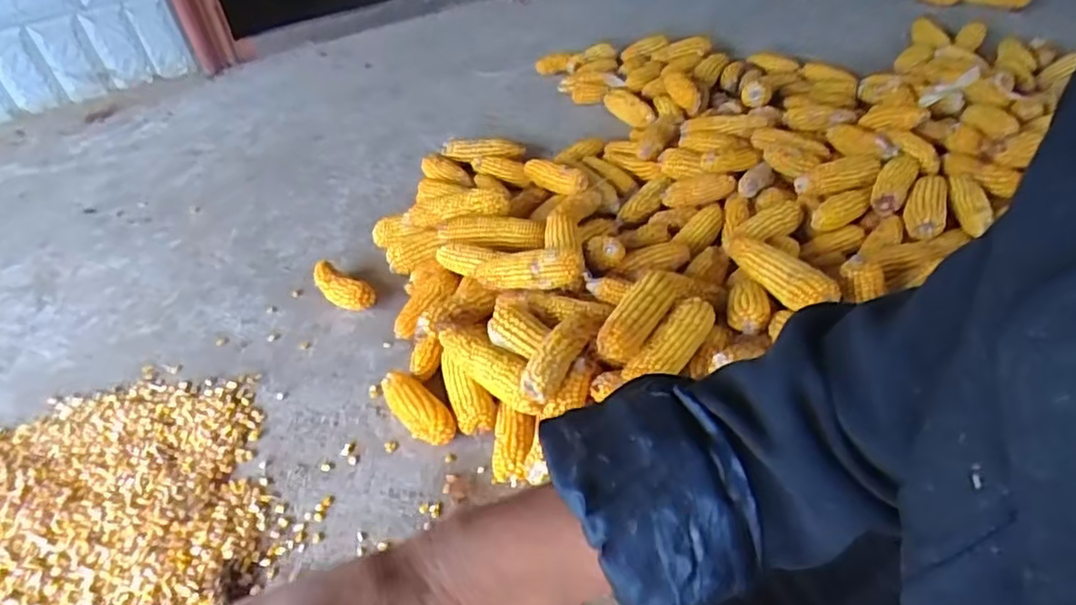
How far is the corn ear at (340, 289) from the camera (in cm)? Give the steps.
Edges: (312, 272), (374, 305)
Real size ~ 10.8 cm
Size in the image = sqrt((374 - 312)**2 + (305 - 272)**2) = 70 px
Focal length ~ 650 px
Distance from the camera = focal length * real size / size in the image = 650 * 10.8 / 70 = 100.3 cm
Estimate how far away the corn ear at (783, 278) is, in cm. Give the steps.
Edges: (729, 240), (839, 301)
Real size ~ 17.4 cm
Size in the image = sqrt((839 - 729)**2 + (301 - 240)**2) = 126 px
Distance from the camera = focal length * real size / size in the image = 650 * 17.4 / 126 = 89.8 cm
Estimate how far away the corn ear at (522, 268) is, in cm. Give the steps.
Edges: (475, 268), (583, 268)
Real size ~ 14.8 cm
Size in the image = 583 - 475 = 108 px
Distance from the camera = focal length * real size / size in the image = 650 * 14.8 / 108 = 89.1 cm
